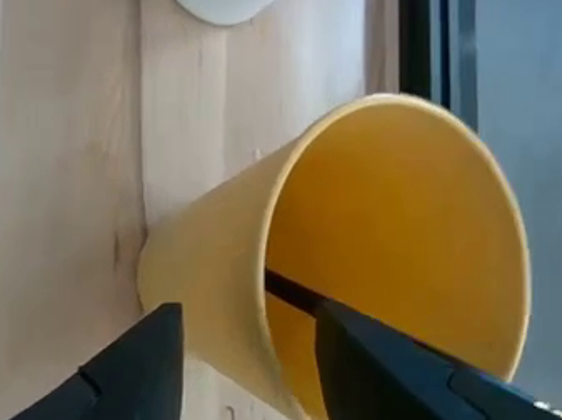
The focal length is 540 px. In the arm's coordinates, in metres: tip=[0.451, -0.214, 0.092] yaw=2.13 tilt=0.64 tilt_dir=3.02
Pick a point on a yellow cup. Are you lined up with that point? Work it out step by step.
Yellow cup: at (349, 259)
Going straight down, the gripper lands at: (253, 328)
Gap right in the picture: about 0.056 m
Gap up in the picture: about 0.019 m
Picture right, in the arm's axes = (cos(yaw), sin(yaw)) = (cos(2.13), sin(2.13)) = (-0.531, 0.848)
Picture up, in the arm's axes = (-sin(yaw), cos(yaw)) = (-0.848, -0.531)
Move = gap right * picture right + gap up * picture up = 0.056 * (-0.531, 0.848) + 0.019 * (-0.848, -0.531) = (-0.046, 0.037) m
Goal = tip + move = (0.451, -0.214) + (-0.046, 0.037) = (0.405, -0.177) m
Length of the move = sqrt((-0.046)^2 + 0.037^2) = 0.059 m
Lined up (within 0.02 m)? 0.059 >= 0.02, so no
